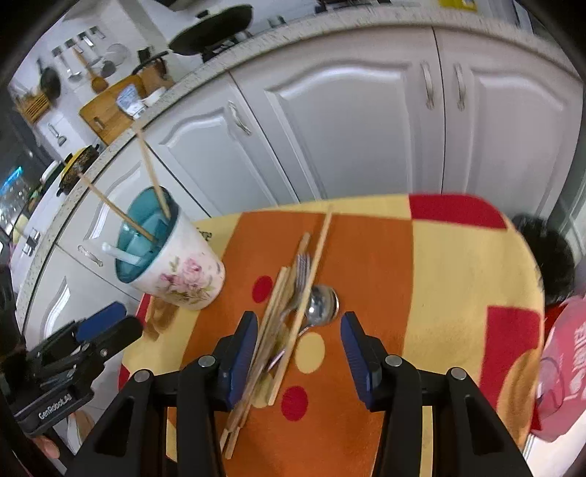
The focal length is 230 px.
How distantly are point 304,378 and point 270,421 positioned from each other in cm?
5.9

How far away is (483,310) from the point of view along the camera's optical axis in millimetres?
157

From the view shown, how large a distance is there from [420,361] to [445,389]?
0.12 m

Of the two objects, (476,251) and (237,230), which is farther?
(237,230)

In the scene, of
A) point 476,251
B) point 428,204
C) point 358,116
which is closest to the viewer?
point 476,251

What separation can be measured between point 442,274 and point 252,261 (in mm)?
233

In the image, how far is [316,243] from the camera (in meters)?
0.28

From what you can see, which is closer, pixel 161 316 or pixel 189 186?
pixel 161 316

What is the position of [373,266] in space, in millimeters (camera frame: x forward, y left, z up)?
(232, -83, -6)

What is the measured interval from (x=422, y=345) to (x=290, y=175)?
580mm

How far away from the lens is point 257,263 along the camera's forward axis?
29.5 centimetres

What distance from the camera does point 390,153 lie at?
0.47 meters

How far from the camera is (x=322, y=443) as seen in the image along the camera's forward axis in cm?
15.4

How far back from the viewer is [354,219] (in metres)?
0.27

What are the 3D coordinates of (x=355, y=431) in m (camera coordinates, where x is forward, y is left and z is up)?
(0.152, -0.052, -0.149)

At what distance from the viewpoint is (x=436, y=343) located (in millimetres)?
166

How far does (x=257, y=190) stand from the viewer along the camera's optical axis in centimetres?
73.4
